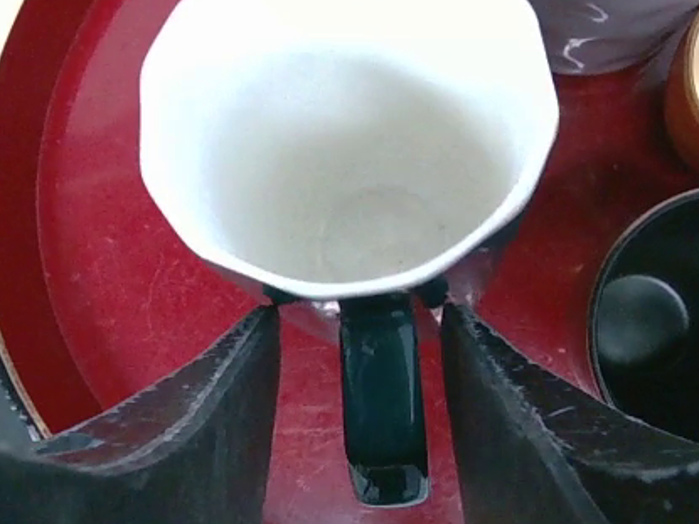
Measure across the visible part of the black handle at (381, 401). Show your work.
Physical size ≈ 1.5 cm
Edge pixels: (344, 404), (420, 398)
Size in pixels = √((420 - 344)² + (404 - 398)²) = 76 px
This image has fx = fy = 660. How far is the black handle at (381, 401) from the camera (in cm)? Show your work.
Depth = focal length · physical size / size in pixels = 660 · 1.5 / 76 = 13.0 cm
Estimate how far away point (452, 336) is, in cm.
13.3
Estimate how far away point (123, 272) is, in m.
0.253
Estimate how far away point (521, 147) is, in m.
0.125
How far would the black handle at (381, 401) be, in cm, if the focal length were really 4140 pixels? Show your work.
Depth = focal length · physical size / size in pixels = 4140 · 1.5 / 76 = 81.7 cm
